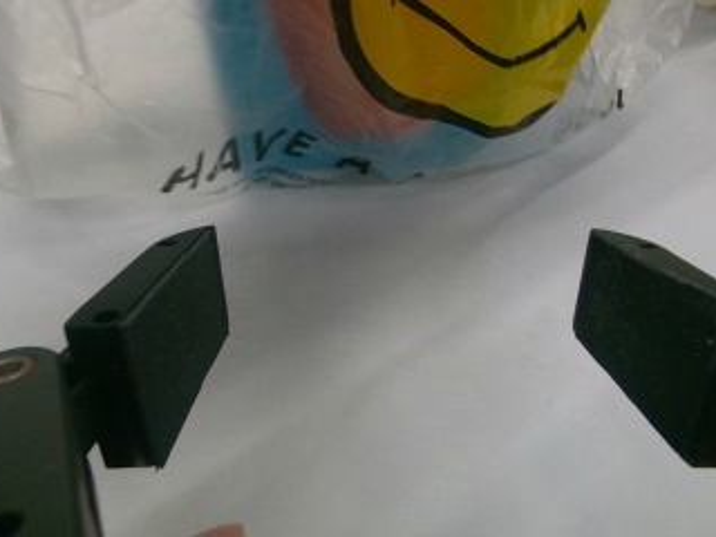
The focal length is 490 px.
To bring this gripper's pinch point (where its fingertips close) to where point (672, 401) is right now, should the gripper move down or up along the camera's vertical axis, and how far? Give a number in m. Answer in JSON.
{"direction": "down", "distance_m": 0.020}

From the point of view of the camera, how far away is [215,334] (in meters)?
0.104

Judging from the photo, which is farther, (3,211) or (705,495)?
(3,211)

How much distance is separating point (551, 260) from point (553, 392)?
2.09 inches

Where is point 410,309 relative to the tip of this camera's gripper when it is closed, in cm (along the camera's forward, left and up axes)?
(5.6, -0.6, -1.2)

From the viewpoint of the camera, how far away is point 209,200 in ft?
0.628

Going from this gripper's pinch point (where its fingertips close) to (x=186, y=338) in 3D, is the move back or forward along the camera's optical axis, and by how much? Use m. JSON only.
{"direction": "back", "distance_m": 0.021}

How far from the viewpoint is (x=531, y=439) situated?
0.144 meters

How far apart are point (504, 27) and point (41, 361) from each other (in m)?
0.135

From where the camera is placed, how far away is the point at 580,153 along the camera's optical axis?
0.220 metres

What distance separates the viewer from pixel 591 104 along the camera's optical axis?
0.211 m

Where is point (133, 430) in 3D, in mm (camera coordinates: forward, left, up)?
(76, 35, -25)

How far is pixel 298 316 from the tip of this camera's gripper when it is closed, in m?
0.062

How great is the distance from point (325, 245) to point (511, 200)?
0.263 ft

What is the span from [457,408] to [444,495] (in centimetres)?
2.6

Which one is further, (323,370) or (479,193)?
(479,193)

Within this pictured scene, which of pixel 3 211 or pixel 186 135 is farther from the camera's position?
pixel 3 211

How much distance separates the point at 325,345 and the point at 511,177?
11.2 centimetres

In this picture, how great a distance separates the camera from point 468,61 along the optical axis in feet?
0.461

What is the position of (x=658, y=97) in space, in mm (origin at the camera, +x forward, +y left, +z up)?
(249, -158, 90)

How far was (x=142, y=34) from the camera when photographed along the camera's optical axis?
0.129m

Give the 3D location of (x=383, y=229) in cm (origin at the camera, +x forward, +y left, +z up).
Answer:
(18.8, -1.0, 1.5)

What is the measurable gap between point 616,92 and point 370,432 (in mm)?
187

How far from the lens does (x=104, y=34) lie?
0.420ft

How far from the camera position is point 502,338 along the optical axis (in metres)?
0.163
